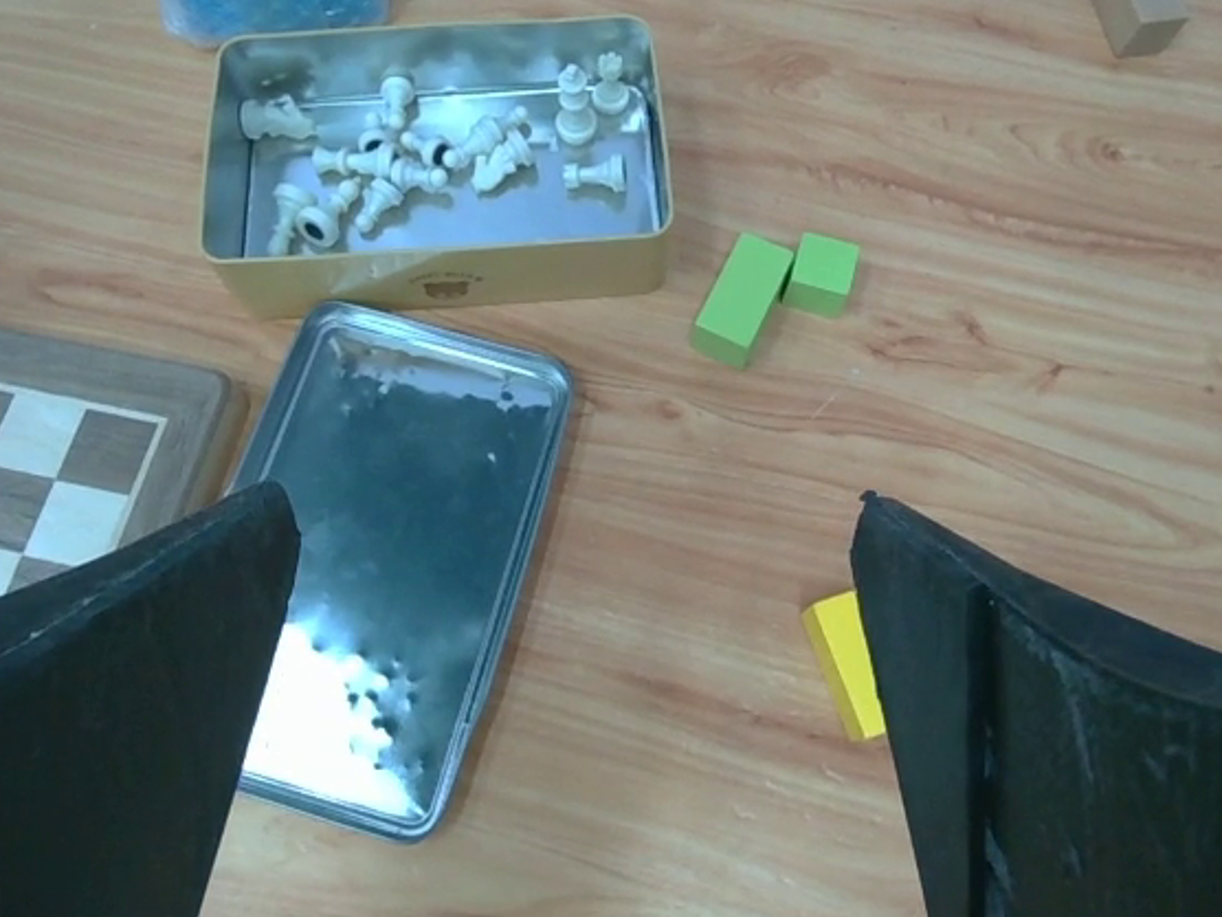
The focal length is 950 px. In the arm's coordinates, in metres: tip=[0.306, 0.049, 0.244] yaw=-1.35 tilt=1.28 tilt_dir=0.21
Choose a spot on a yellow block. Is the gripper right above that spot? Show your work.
Yellow block: pixel (840, 660)
Spot straight below the gripper: (585, 677)
Gap right in the image ~ 0.093 m
Gap up in the image ~ 0.004 m
Image right, in the arm's axes = (cos(yaw), sin(yaw)) = (cos(-1.35), sin(-1.35)) = (0.219, -0.976)
Image up, in the arm's axes = (-sin(yaw), cos(yaw)) = (0.976, 0.219)
Move = gap right * image right + gap up * image up = 0.093 * (0.219, -0.976) + 0.004 * (0.976, 0.219) = (0.024, -0.090) m
Goal = tip + move = (0.306, 0.049) + (0.024, -0.090) = (0.330, -0.041) m
Distance to move = sqrt(0.024**2 + (-0.090)**2) = 0.093 m
Lined up (within 0.02 m)? 0.093 >= 0.02, so no
